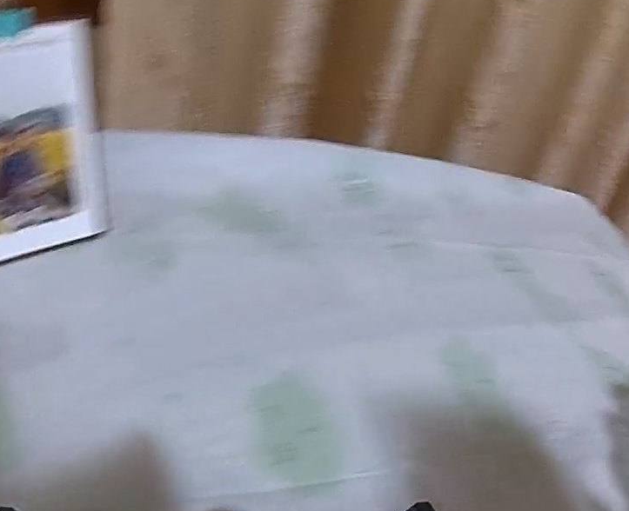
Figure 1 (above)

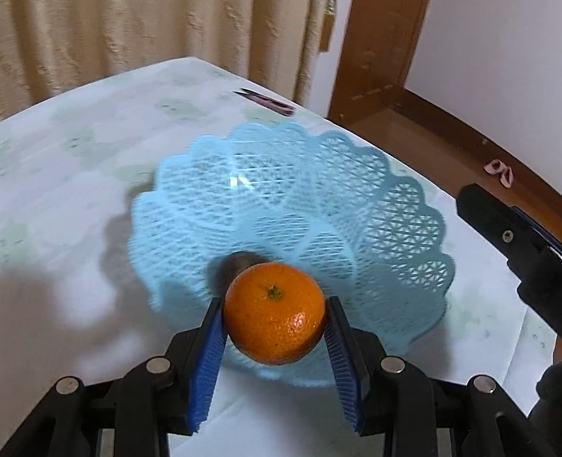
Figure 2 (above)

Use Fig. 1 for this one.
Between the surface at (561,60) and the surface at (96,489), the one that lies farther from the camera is the surface at (561,60).
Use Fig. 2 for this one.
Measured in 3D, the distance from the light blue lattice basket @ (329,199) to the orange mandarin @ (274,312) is 186 mm.
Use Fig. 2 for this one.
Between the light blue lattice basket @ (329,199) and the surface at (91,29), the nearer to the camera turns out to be the light blue lattice basket @ (329,199).
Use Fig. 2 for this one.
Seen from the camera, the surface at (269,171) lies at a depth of 273 mm.
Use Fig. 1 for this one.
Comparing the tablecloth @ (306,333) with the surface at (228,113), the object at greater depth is the surface at (228,113).
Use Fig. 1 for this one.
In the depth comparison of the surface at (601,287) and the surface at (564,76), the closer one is the surface at (601,287).
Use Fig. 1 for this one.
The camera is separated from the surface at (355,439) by 249 mm.
